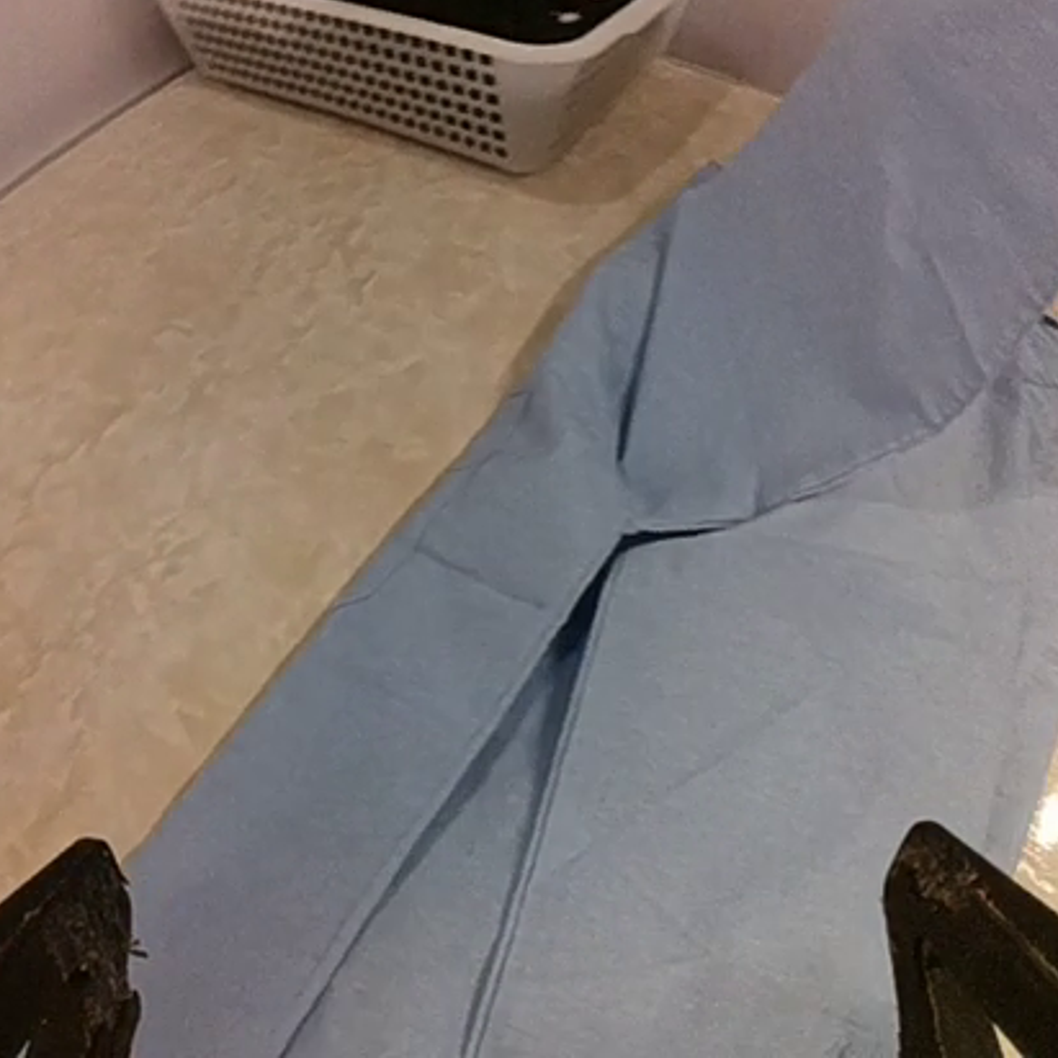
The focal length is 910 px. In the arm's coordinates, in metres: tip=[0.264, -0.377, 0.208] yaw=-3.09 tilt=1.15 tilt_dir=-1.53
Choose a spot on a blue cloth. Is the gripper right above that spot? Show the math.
Blue cloth: at (734, 608)
Spot straight below the gripper: (502, 1011)
Gap right in the image ≈ 0.085 m
Gap up in the image ≈ 0.132 m
Image right, in the arm's axes = (cos(yaw), sin(yaw)) = (cos(-3.09), sin(-3.09)) = (-0.999, -0.052)
Image up, in the arm's axes = (-sin(yaw), cos(yaw)) = (0.052, -0.999)
Move = gap right · image right + gap up · image up = 0.085 · (-0.999, -0.052) + 0.132 · (0.052, -0.999) = (-0.078, -0.136) m
Target = tip + move = (0.264, -0.377) + (-0.078, -0.136) = (0.186, -0.513) m
Length of the move = √((-0.078)² + (-0.136)²) = 0.157 m
Lined up (within 0.02 m)? 0.157 ≥ 0.02, so no
